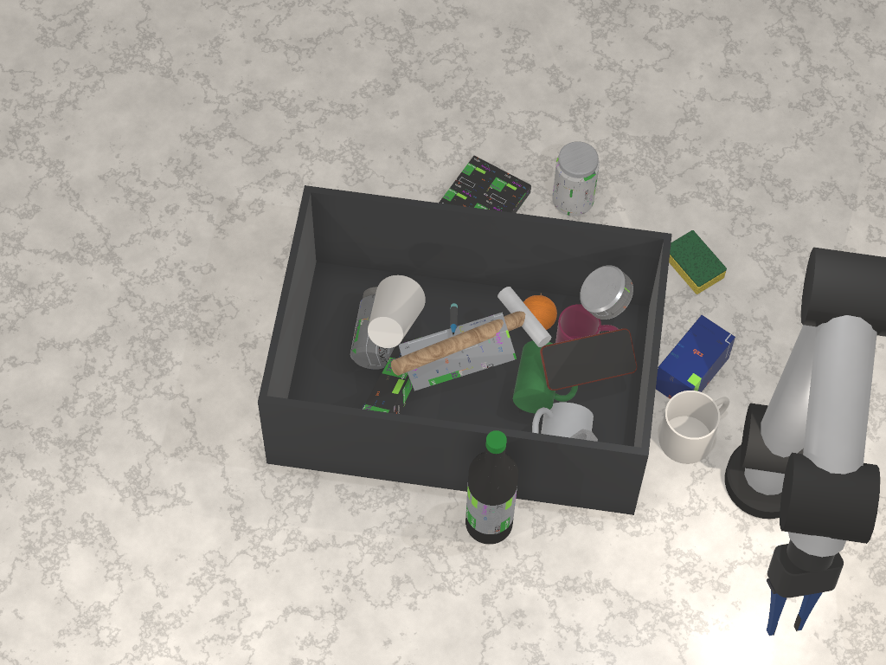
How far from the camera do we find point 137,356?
327.0 cm

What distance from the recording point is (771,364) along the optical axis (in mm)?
3280

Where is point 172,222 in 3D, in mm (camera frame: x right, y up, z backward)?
(-470, 190, -3399)

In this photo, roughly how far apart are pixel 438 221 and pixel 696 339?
468mm

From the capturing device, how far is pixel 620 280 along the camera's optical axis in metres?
3.146

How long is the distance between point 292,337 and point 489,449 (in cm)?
47.1

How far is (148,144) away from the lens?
11.415ft

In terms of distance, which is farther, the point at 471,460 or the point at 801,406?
the point at 471,460

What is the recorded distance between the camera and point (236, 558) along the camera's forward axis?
3.095m

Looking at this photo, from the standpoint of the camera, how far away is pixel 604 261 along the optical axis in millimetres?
3225

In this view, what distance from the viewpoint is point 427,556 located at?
310.2 cm

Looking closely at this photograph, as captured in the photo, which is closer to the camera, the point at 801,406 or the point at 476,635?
the point at 801,406

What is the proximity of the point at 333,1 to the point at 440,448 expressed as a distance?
1023 millimetres

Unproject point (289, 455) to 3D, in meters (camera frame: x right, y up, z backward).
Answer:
(-0.247, -0.198, -3.138)

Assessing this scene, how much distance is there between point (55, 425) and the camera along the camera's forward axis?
3.205m

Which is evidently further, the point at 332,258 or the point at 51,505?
the point at 332,258

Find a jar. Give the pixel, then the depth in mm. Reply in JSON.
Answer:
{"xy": [575, 178], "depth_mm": 3317}

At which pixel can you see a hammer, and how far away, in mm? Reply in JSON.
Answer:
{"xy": [478, 335], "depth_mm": 3061}

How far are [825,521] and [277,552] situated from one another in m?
0.987
